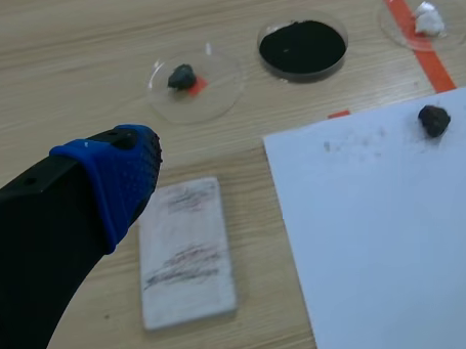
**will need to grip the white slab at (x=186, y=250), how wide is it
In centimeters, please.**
6.2 cm

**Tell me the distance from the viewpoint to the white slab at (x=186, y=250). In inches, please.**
11.1 in

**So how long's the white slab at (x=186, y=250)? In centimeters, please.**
9.9 cm

